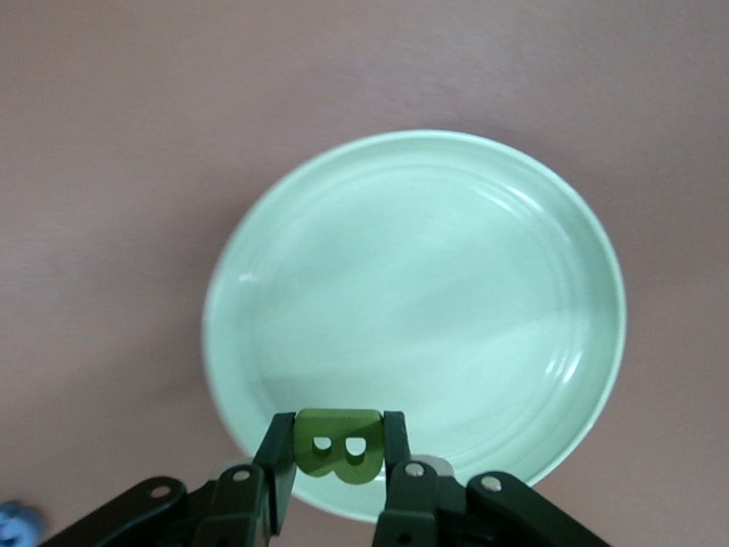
**Question:** please estimate depth for pixel (566, 178)
**Answer:** 218 mm

**Question:** Which of pixel (92, 31) or pixel (62, 335) is the shorter distance from the camera?
**Answer:** Pixel (92, 31)

**Question:** From the camera's point of view, which is nearer: pixel (680, 324) or pixel (589, 234)?
**Answer:** Pixel (589, 234)

**Question:** What depth does the camera see pixel (165, 162) at?
**Answer:** 208 mm

**Question:** Say how far pixel (566, 178) is from pixel (680, 324).
**Answer:** 107 mm

**Question:** Please report the distance between the lens and pixel (672, 138).
**Answer:** 215 mm

**Question:** How far from pixel (62, 335) is pixel (165, 162)?
**Answer:** 107 mm

